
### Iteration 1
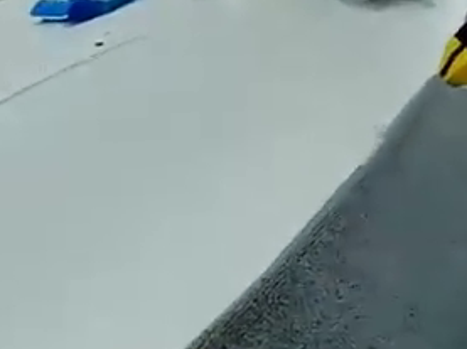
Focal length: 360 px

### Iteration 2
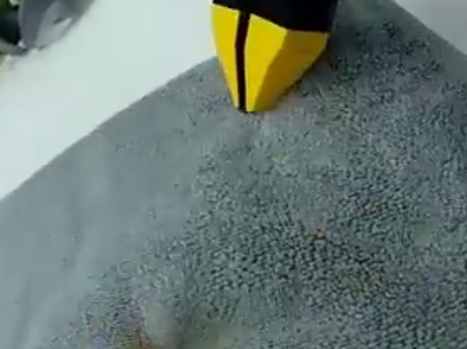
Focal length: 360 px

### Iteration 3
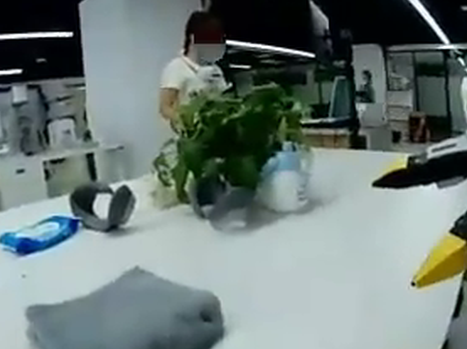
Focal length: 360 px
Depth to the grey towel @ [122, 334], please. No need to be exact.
approximately 314 millimeters
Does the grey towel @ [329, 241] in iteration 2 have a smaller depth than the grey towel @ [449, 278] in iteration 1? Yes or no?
yes
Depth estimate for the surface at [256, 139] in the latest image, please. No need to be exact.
approximately 799 millimeters
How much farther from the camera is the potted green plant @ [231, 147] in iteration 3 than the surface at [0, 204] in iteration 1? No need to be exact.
618 millimeters
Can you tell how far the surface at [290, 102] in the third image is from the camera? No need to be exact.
approximately 889 millimeters
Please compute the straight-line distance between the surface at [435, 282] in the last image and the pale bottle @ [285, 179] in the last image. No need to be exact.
approximately 576 millimeters
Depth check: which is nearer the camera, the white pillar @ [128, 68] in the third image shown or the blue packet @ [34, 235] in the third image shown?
the blue packet
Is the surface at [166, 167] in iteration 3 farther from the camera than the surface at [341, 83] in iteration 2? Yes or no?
yes
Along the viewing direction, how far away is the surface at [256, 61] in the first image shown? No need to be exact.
approximately 316 millimeters
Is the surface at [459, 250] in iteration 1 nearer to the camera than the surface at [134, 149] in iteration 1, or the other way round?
the surface at [459, 250] in iteration 1
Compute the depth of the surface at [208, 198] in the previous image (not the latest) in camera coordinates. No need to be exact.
approximately 140 millimeters
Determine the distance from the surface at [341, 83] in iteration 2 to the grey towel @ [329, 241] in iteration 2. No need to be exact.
approximately 72 millimeters
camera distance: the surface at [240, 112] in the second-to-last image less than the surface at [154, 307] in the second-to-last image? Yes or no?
no
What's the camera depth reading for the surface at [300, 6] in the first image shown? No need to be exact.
approximately 463 millimeters
